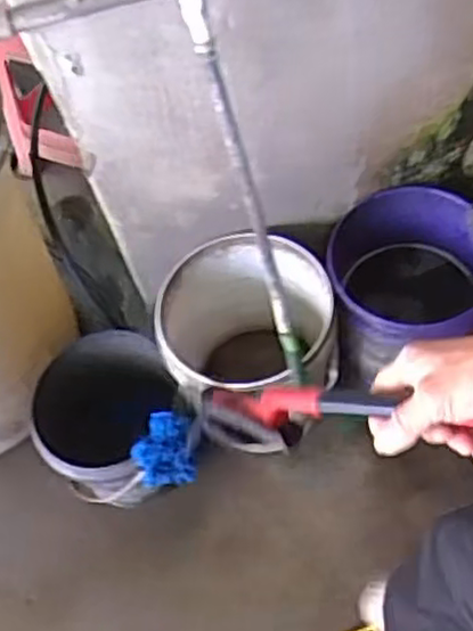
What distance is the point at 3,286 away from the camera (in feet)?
4.45

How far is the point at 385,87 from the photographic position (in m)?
1.18

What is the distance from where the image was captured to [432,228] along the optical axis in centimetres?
141.7

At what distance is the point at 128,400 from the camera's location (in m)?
1.29

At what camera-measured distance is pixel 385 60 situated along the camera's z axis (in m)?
1.13

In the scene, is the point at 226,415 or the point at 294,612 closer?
the point at 226,415

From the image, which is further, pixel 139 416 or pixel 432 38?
pixel 139 416

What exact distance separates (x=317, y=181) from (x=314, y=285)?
0.18 meters

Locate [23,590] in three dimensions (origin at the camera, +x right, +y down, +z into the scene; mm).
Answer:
(-362, 466, 1434)

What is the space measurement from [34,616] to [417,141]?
1.03 meters

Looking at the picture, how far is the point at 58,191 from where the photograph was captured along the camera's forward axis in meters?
1.86

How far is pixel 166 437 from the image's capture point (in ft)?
4.24

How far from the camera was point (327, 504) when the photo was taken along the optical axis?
146.1 cm

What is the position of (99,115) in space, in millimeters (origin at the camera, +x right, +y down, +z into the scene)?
(-188, -275, 1066)

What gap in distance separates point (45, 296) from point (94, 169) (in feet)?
1.19

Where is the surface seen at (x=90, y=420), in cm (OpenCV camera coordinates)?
(-22.4, 16.0, 125.7)

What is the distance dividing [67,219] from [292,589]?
1001 mm

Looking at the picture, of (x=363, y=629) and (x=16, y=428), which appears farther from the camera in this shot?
(x=16, y=428)

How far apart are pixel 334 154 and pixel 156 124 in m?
0.33

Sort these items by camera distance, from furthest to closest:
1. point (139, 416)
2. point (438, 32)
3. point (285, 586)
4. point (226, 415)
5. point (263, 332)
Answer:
point (263, 332)
point (285, 586)
point (139, 416)
point (438, 32)
point (226, 415)

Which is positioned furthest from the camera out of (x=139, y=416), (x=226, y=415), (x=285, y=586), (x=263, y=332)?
(x=263, y=332)

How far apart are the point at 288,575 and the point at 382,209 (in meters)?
0.67

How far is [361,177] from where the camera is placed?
1324 millimetres
